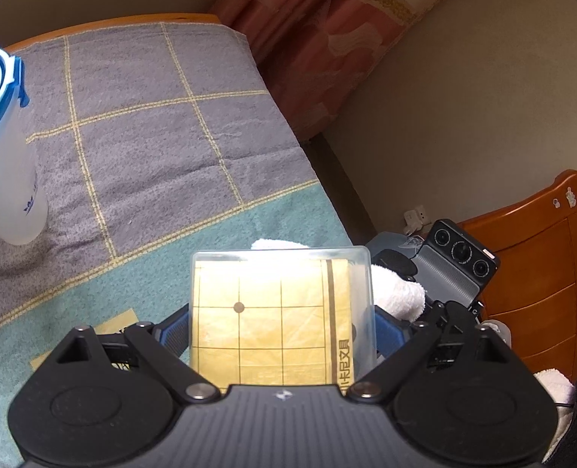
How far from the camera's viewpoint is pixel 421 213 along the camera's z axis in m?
1.102

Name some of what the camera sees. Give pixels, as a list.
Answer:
- clear container [281, 311]

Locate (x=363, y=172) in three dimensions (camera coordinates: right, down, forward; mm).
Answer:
(332, -277, 1210)

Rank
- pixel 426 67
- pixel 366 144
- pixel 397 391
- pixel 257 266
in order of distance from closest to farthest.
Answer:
1. pixel 397 391
2. pixel 257 266
3. pixel 426 67
4. pixel 366 144

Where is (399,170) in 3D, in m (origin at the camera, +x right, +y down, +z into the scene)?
(0.460, -0.263, 1.090)

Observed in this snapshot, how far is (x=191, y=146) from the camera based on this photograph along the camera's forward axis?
0.297 metres

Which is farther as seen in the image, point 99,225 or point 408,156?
point 408,156

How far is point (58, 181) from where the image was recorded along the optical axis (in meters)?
0.200

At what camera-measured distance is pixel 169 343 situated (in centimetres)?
9.9

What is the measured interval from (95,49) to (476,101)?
1058 mm

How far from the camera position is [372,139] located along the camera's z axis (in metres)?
1.102

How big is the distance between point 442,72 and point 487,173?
397mm

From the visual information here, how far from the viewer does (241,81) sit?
1.214 feet

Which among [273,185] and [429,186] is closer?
[273,185]

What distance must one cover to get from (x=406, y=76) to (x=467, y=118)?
0.274 metres

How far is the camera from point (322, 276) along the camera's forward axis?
0.123 meters

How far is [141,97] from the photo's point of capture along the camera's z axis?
0.890 feet

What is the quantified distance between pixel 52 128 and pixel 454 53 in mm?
1099
